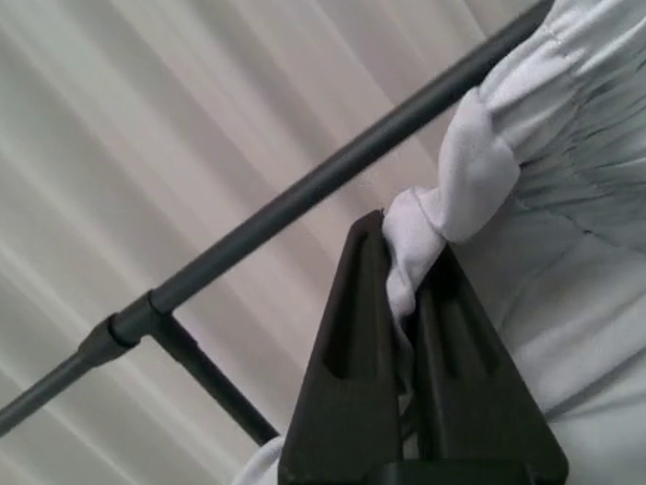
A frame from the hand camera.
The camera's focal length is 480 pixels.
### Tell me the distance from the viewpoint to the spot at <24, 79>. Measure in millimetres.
Estimated at 965 mm.

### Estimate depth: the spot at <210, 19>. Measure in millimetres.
That's 887 mm.

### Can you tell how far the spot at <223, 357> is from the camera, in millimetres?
Close to 1157 mm.

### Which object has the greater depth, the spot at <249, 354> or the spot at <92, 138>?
I'd go with the spot at <249, 354>.

